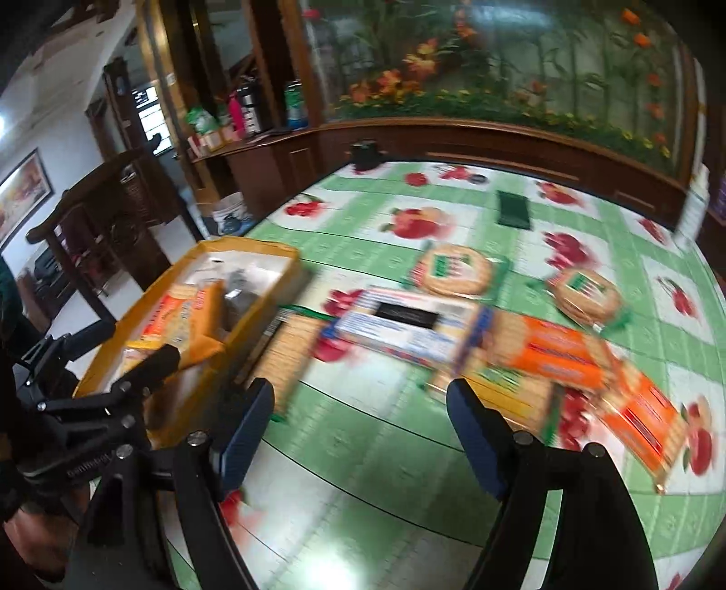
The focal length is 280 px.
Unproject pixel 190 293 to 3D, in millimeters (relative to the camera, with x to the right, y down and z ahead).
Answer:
(-198, -15, 284)

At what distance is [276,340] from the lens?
0.749ft

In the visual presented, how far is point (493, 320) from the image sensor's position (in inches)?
7.25

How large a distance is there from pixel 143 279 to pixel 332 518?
69.6 centimetres

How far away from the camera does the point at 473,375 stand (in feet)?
0.568

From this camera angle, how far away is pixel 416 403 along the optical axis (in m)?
0.189

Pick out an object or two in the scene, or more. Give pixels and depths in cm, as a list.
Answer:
- long cracker sleeve (291, 354): 21.6 cm
- white-blue biscuit pack (403, 329): 19.7 cm
- box (254, 247): 29.8 cm

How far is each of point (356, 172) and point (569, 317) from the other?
0.466 metres

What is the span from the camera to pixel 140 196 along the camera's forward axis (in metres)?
2.563

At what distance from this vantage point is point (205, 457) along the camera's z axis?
0.215 ft

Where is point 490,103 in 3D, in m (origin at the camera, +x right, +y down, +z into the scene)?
(0.523, -0.815, 0.810)

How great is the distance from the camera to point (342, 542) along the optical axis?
0.128 metres

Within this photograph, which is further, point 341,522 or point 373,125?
point 373,125

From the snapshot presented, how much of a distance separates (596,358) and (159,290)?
457 millimetres

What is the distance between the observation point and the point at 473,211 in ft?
1.154

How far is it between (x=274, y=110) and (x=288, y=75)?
9.03 inches

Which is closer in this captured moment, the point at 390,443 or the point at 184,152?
the point at 390,443

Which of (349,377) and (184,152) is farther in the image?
(184,152)
